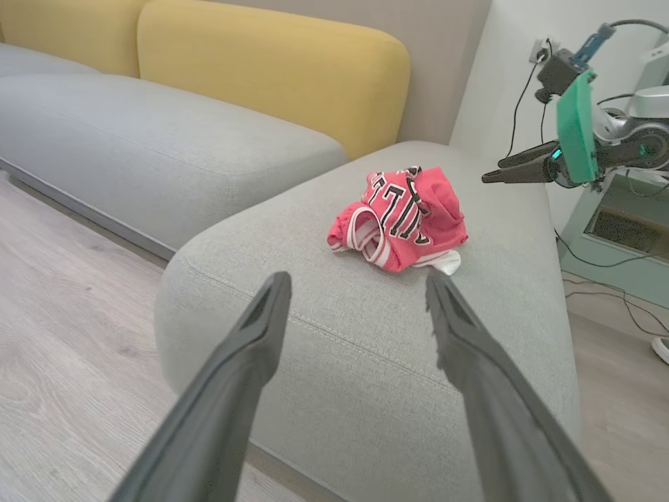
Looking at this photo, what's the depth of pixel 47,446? Roughly 22.1 inches from the viewpoint.
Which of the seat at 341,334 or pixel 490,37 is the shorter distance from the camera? Pretty sure it's the seat at 341,334.
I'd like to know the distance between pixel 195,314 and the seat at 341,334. Close to 7.8 inches.
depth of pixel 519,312 Approximately 16.1 inches.
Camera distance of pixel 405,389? Close to 13.8 inches.
